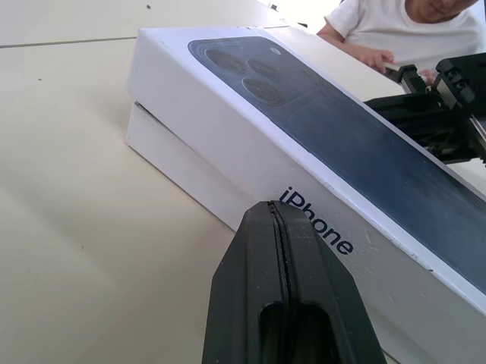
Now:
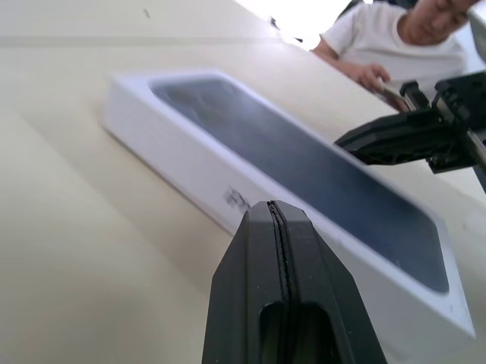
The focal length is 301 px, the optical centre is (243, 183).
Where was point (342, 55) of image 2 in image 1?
[348, 38]
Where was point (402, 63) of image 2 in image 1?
[412, 42]
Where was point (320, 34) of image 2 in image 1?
[325, 17]
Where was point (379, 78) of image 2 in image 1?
[387, 60]
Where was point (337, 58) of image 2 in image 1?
[343, 40]
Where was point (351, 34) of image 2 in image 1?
[357, 15]
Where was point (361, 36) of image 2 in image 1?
[367, 16]
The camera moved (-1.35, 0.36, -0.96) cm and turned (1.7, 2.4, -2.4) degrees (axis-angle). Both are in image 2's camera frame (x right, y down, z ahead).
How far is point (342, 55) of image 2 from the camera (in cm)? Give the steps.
Same point in image 1: (348, 38)
Lens distortion: small
Corrected for the turn = (348, 38) rotated by (-1.7, -2.4, 2.4) degrees = (338, 55)
Parallax in x = 338 - 342 = -4 px, too small to triangulate
Estimated depth ≈ 95.1 cm
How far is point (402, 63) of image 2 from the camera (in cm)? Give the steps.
Same point in image 1: (412, 42)
Lens distortion: small
Corrected for the turn = (412, 42) rotated by (-1.7, -2.4, 2.4) degrees = (399, 62)
Parallax in x = 399 - 402 = -3 px, too small to triangulate
Estimated depth ≈ 90.3 cm
